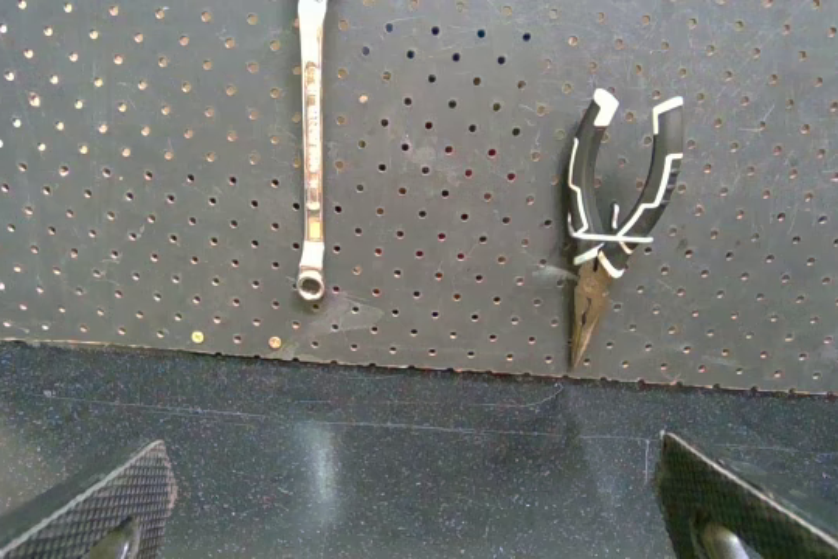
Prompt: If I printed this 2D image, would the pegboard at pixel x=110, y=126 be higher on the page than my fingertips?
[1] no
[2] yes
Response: [2]

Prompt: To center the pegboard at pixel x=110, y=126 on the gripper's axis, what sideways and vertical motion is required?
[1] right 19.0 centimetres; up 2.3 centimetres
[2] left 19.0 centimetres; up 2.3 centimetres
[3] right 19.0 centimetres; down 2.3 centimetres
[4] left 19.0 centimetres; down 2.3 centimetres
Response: [2]

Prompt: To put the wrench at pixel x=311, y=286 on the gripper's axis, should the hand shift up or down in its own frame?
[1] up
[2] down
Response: [2]

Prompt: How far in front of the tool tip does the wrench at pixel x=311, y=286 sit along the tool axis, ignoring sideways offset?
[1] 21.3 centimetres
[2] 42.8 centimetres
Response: [1]

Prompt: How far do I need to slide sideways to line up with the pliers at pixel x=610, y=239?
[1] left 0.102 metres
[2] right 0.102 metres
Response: [2]

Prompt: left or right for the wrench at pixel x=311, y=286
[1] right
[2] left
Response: [2]

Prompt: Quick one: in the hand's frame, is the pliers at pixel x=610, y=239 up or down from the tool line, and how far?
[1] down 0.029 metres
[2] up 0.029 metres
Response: [1]

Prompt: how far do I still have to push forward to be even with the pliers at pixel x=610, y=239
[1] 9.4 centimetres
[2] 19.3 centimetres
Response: [2]

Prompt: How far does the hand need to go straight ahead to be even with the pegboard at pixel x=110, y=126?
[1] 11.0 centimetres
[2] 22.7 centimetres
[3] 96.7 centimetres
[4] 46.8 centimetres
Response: [2]

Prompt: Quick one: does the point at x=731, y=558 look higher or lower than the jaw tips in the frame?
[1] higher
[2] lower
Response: [2]

